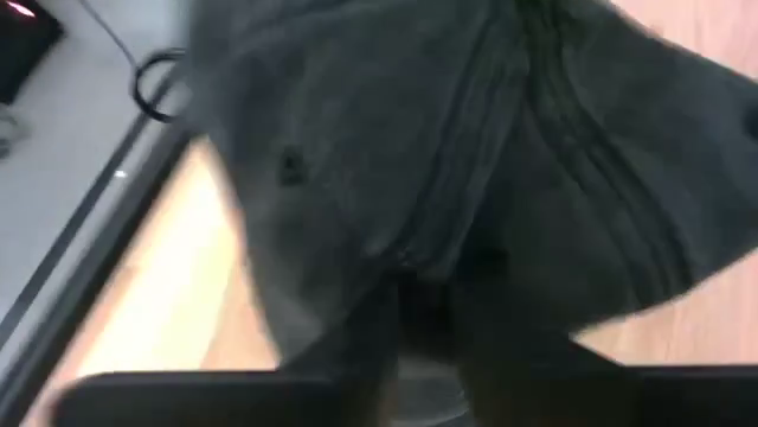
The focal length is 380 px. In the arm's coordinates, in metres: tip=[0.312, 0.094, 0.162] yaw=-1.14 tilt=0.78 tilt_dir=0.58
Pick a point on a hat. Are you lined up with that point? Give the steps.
Hat: pixel (474, 178)
Going straight down, the gripper lands at: (417, 284)
Offset right in the image ≈ 0.016 m
Offset up in the image ≈ 0.021 m
Image right, in the arm's axes = (cos(yaw), sin(yaw)) = (cos(-1.14), sin(-1.14)) = (0.418, -0.909)
Image up, in the arm's axes = (-sin(yaw), cos(yaw)) = (0.909, 0.418)
Move = offset right × image right + offset up × image up = 0.016 × (0.418, -0.909) + 0.021 × (0.909, 0.418) = (0.026, -0.006) m
Target = tip + move = (0.312, 0.094) + (0.026, -0.006) = (0.338, 0.088) m
Length of the move = √(0.026² + (-0.006)²) = 0.027 m
Lined up (within 0.02 m)? 0.027 ≥ 0.02, so no
